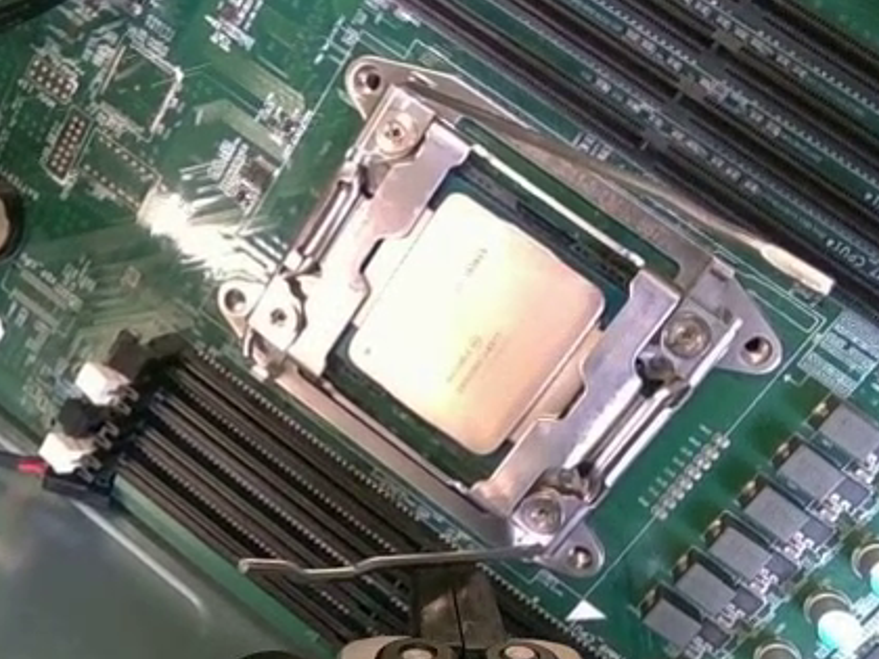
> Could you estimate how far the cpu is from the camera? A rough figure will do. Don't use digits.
seventeen centimetres
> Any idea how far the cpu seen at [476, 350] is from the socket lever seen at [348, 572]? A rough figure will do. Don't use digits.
six centimetres
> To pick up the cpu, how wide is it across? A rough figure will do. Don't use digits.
four centimetres
